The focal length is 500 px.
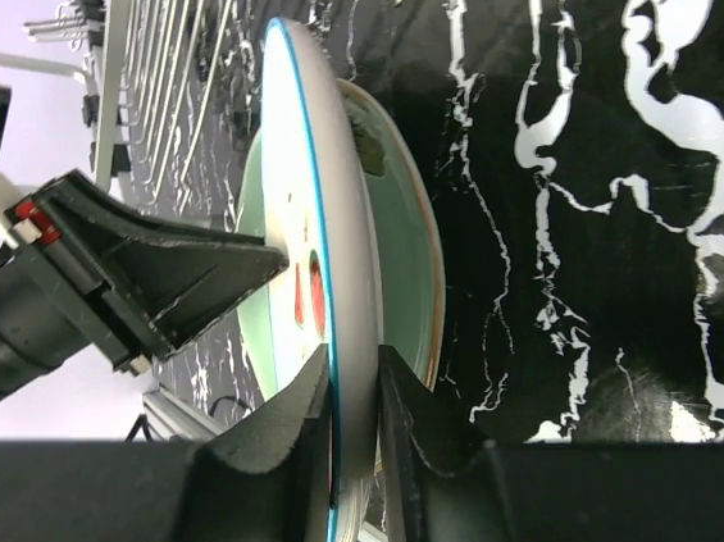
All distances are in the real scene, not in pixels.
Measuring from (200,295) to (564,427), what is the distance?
7.25 inches

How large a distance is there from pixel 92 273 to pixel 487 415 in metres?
0.19

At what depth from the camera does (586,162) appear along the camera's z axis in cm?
15.4

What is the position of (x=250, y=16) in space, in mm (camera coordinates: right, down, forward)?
(-76, -174, 348)

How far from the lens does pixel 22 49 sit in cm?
70.3

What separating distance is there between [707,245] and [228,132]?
13.64 inches

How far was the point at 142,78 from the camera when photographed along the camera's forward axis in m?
0.62

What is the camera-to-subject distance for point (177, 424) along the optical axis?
61.8cm

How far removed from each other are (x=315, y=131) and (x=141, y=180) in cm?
62.4

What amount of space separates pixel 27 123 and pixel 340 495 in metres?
0.81

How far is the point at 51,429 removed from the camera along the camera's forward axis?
724 mm

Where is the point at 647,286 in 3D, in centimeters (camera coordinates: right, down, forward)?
(8.1, 0.4, 14.1)

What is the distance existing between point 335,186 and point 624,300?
3.68 inches

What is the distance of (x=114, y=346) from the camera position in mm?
241

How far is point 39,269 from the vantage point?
223 mm

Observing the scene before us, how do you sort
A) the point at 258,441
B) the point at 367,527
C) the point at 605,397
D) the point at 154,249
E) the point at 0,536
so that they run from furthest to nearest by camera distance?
the point at 367,527 → the point at 154,249 → the point at 605,397 → the point at 258,441 → the point at 0,536

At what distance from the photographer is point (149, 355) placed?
0.25 m

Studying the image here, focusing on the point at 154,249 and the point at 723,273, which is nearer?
the point at 723,273

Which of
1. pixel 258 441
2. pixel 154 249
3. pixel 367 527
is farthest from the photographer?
pixel 367 527

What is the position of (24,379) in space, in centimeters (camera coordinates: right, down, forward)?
(-17.0, 5.5, 24.8)

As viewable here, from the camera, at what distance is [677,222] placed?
0.439 ft

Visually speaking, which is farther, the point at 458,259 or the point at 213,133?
the point at 213,133

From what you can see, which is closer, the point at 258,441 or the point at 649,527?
the point at 649,527
